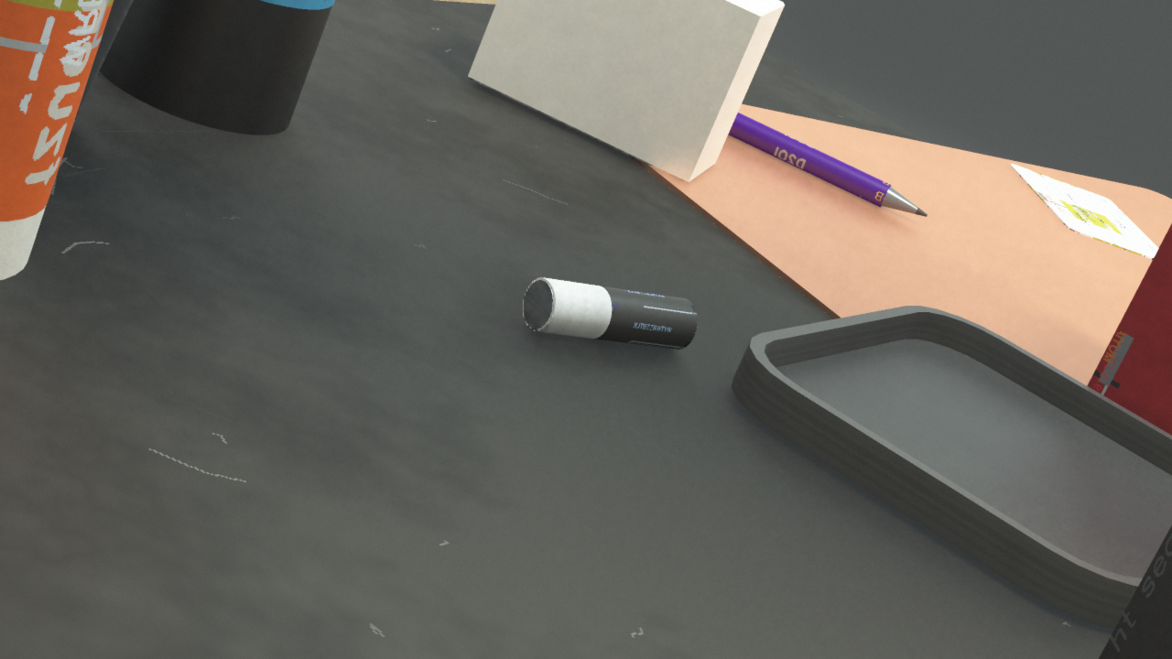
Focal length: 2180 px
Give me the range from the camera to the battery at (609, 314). Somewhere near 57.8 centimeters.
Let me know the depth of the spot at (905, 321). 67.3 centimeters, roughly.
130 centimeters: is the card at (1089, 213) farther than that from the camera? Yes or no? no
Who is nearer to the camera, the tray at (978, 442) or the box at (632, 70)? It's the tray.
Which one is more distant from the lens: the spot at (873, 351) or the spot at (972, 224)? That would be the spot at (972, 224).
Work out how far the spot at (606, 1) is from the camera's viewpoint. Close to 75.2 centimeters.
